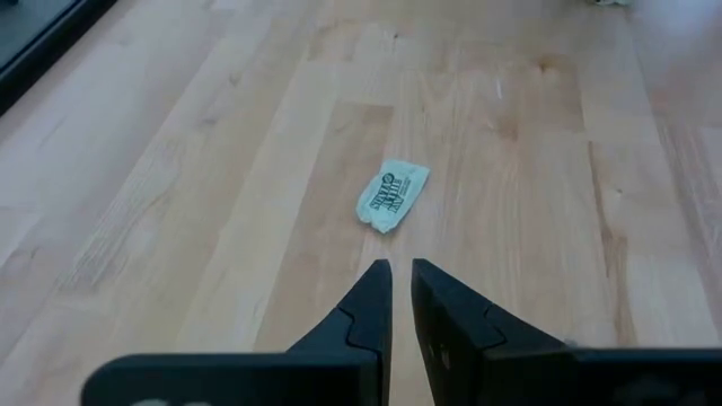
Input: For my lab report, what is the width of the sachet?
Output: 3.2 cm
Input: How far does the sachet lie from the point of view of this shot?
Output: 23.9 cm
